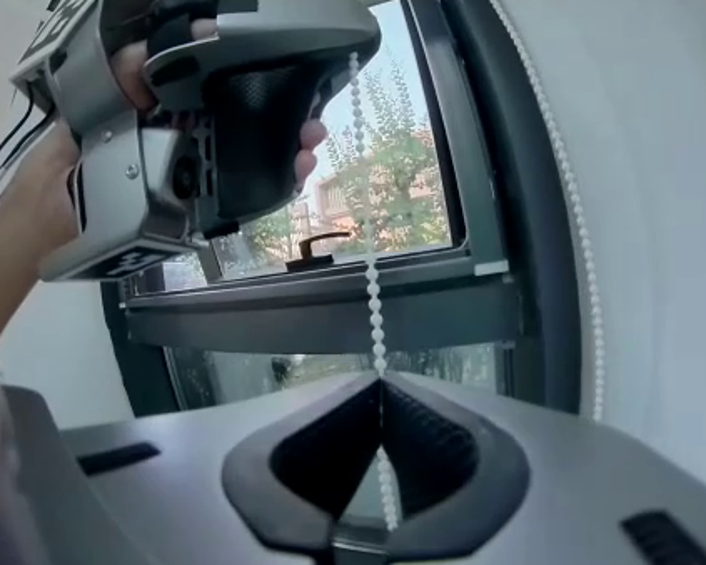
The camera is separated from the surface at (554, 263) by 16 centimetres.
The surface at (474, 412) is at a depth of 7 centimetres.
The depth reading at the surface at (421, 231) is 46 centimetres.
